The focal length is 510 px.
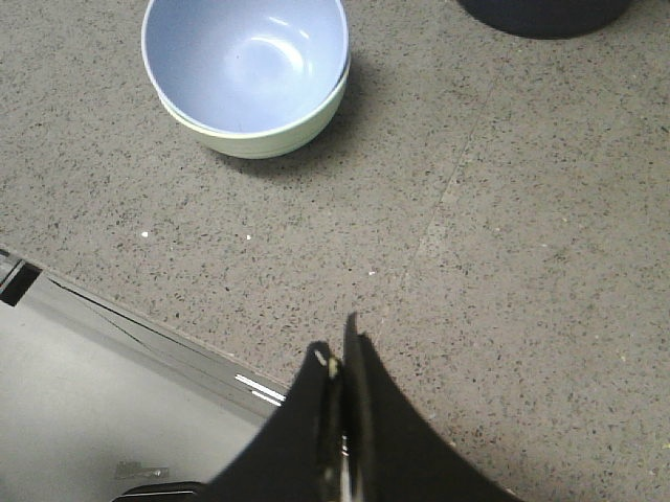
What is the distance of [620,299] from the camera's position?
0.31 m

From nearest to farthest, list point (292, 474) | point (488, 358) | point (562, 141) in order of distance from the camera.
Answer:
1. point (292, 474)
2. point (488, 358)
3. point (562, 141)

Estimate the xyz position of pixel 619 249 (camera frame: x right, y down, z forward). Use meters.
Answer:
(0.180, 0.007, 0.326)

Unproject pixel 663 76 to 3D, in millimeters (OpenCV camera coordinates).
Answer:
(247, -121, 388)

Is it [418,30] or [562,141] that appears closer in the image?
[562,141]

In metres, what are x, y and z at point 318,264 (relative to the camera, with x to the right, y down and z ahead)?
(-0.008, 0.017, 0.338)

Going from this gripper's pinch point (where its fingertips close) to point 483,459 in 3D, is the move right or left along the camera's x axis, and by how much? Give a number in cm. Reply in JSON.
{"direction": "right", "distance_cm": 7.8}

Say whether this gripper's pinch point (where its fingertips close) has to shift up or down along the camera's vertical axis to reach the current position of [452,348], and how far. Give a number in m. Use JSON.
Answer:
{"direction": "down", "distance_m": 0.033}

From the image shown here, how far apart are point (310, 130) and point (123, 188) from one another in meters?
0.15

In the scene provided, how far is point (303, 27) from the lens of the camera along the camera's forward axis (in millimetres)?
373

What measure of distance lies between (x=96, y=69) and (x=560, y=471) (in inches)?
17.59

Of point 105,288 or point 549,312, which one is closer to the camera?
point 549,312

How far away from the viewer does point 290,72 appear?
388 mm

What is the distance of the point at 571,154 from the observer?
36.2 centimetres

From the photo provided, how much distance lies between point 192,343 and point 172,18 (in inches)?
8.48

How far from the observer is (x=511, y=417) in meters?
0.28

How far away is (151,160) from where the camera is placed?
390 millimetres

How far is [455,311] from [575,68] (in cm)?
22.2

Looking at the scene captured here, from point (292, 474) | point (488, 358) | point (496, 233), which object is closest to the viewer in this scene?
point (292, 474)

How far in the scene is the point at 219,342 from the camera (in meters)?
0.32

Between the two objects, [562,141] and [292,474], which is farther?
[562,141]

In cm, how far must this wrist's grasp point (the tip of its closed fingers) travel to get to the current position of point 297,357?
20.0

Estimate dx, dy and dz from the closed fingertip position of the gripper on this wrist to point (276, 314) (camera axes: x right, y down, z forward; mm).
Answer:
(-37, 16, 208)

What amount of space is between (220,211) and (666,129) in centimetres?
31.9

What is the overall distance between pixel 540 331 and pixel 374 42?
265mm

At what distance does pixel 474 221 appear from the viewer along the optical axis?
0.34m

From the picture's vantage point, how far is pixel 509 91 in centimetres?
39.3
